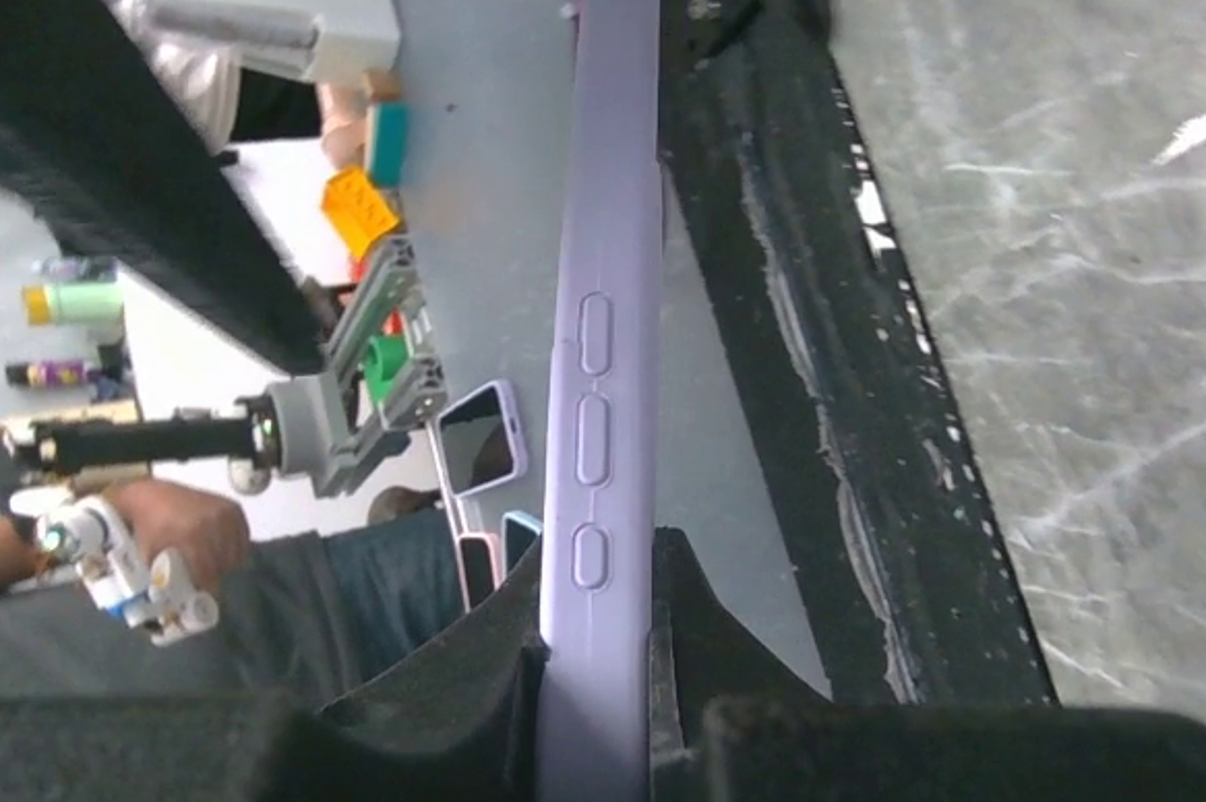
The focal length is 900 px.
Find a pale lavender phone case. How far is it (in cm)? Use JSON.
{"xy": [594, 612], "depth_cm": 9.3}
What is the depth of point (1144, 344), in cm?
28.6
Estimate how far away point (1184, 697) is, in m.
0.29
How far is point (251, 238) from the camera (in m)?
0.13
